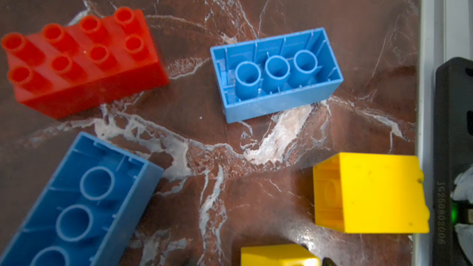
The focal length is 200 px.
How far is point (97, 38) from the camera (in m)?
0.096
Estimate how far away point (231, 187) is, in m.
0.108
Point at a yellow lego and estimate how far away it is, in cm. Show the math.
Location: (368, 187)
Endpoints: (371, 154), (371, 232)
Size in the image = 232 - 154 = 78 px
True size ≈ 3.2 cm
Depth = focal length · true size / size in the image = 200 · 3.2 / 78 = 8.2 cm
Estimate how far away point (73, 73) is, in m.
0.090
